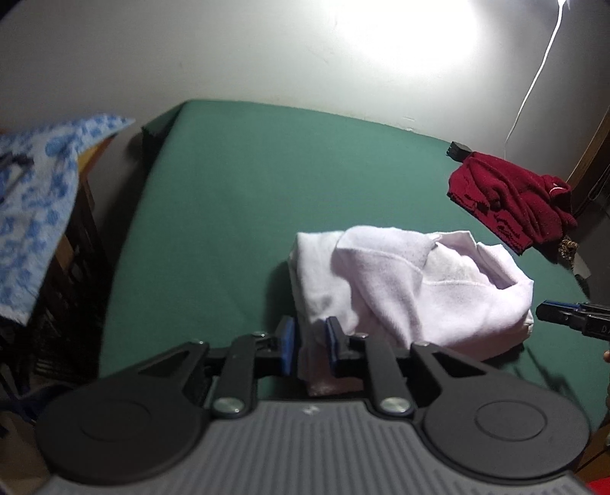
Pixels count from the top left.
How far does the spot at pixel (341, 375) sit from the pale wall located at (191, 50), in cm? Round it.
61cm
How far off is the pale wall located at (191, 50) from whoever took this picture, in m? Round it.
0.42m
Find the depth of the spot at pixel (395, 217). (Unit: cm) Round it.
37cm
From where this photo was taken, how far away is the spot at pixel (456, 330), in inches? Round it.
7in
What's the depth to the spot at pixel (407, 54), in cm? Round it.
53cm
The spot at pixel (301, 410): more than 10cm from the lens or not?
nope
